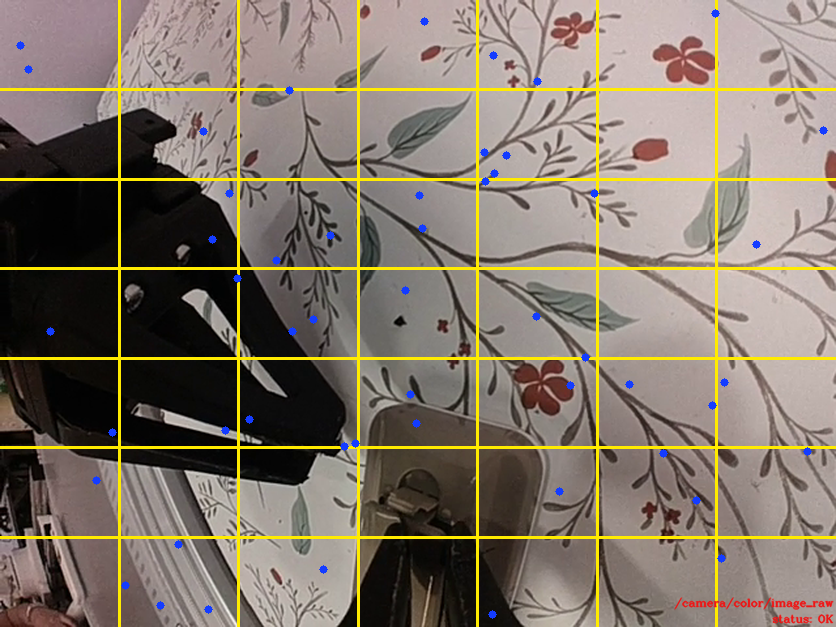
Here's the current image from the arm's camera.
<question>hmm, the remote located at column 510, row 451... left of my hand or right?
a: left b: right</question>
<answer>b</answer>
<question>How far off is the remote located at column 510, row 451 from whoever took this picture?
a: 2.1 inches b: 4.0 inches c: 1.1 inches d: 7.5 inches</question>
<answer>b</answer>
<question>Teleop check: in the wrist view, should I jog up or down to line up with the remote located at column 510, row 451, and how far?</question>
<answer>0.5 inches up</answer>
